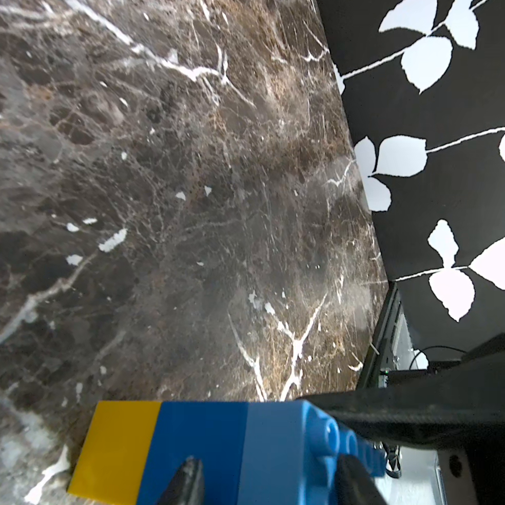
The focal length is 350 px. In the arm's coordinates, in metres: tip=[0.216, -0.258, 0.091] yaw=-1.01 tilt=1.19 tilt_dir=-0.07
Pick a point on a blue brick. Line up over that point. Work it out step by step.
Blue brick: pixel (200, 434)
Spot straight below the gripper: (262, 470)
Gap right in the image ≈ -0.003 m
Gap up in the image ≈ 0.009 m
Image right, in the arm's axes = (cos(yaw), sin(yaw)) = (cos(-1.01), sin(-1.01)) = (0.532, -0.847)
Image up, in the arm's axes = (-sin(yaw), cos(yaw)) = (0.847, 0.532)
Move = gap right × image right + gap up × image up = -0.003 × (0.532, -0.847) + 0.009 × (0.847, 0.532) = (0.006, 0.007) m
Target = tip + move = (0.216, -0.258) + (0.006, 0.007) = (0.222, -0.251) m
Length of the move = √(0.006² + 0.007²) = 0.009 m
Lined up before the move (within 0.02 m)? 0.009 < 0.02, so yes
